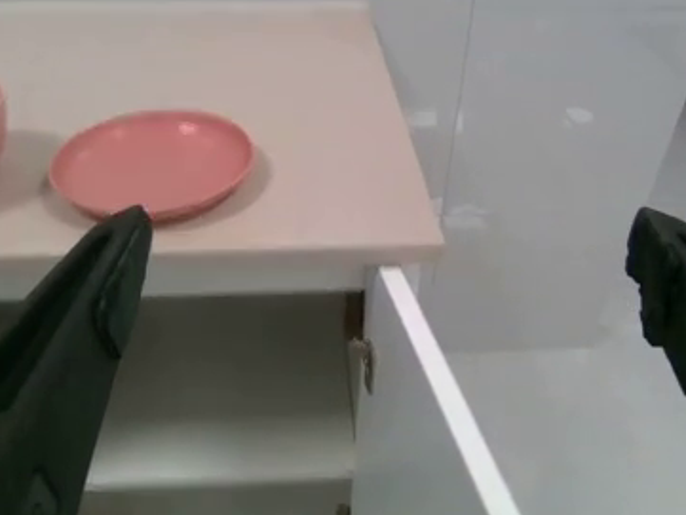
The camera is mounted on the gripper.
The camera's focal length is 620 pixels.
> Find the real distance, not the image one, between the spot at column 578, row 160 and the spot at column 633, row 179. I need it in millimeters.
128 millimeters
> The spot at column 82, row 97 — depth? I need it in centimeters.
65.0 centimeters
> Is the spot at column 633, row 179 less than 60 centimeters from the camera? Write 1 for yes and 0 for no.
0
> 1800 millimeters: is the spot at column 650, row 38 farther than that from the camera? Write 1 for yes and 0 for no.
0
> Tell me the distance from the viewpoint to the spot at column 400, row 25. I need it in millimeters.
956 millimeters
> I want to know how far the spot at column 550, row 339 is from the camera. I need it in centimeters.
142.1 centimeters
